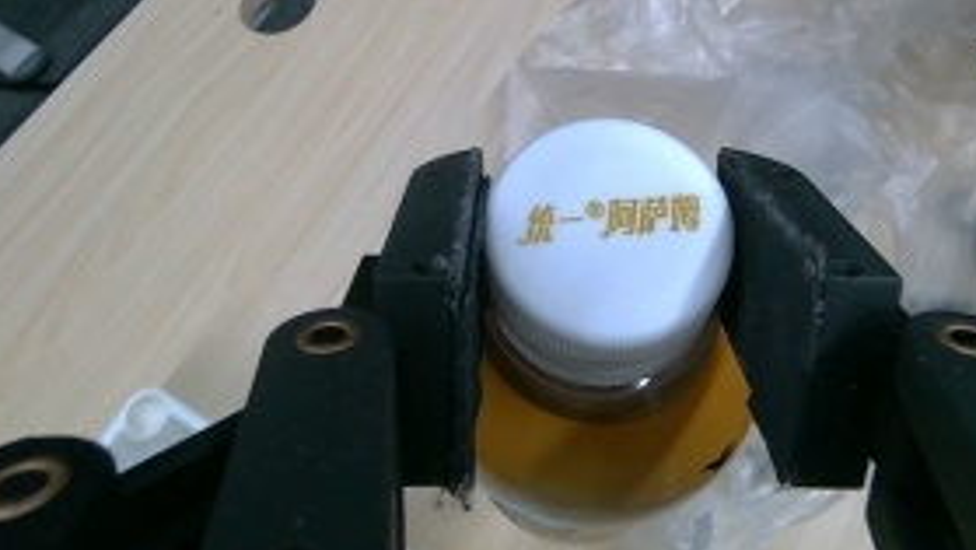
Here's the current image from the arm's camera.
(1) Not the length, the width: how wide is the white cap?
Solution: approximately 2.7 cm
(2) How far is the white cap from where the picture was taken?
Solution: approximately 8.6 cm
